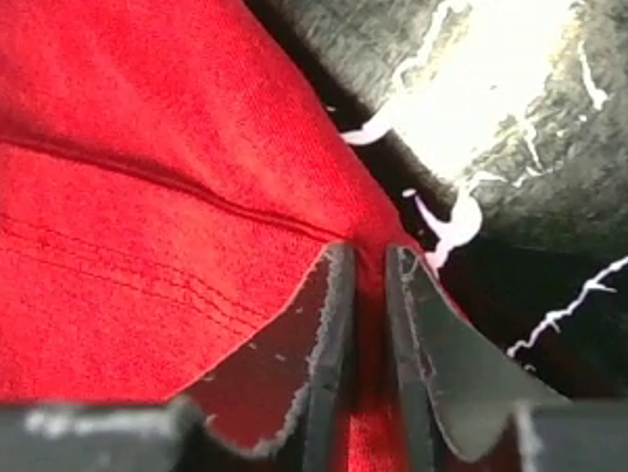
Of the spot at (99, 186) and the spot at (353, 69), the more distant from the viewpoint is the spot at (99, 186).
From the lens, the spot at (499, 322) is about 15.4 cm away.
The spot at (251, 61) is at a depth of 15.8 cm.
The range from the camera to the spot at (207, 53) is 16.1 cm.
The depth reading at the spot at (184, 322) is 17.6 cm.
